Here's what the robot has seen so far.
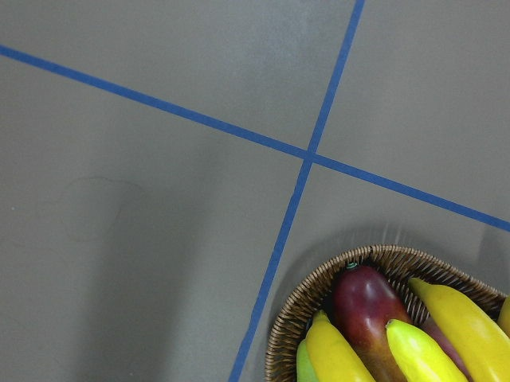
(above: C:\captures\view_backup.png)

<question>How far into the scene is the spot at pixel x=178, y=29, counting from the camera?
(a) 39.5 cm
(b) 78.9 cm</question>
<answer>(a)</answer>
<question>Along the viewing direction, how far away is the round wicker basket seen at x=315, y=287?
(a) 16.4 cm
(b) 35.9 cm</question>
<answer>(b)</answer>
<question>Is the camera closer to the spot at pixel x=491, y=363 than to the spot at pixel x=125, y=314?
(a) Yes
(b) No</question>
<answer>(a)</answer>
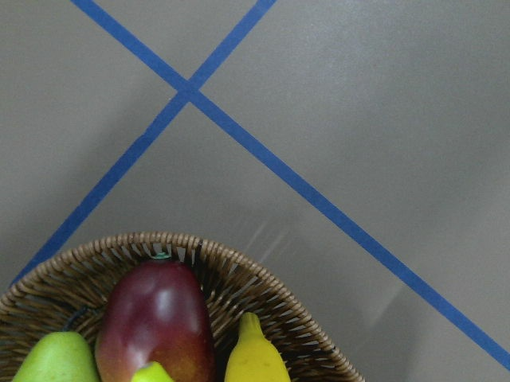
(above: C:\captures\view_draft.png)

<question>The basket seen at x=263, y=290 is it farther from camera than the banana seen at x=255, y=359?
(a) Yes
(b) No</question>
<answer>(a)</answer>
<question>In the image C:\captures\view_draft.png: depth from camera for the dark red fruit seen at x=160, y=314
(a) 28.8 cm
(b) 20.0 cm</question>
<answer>(b)</answer>
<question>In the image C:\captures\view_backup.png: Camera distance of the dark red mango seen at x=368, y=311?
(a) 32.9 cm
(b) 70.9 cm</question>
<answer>(a)</answer>
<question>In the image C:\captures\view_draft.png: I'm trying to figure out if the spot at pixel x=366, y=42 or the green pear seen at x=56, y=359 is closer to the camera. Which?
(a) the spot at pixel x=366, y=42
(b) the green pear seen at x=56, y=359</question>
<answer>(b)</answer>
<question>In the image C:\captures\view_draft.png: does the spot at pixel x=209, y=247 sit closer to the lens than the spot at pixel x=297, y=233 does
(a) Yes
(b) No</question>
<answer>(a)</answer>
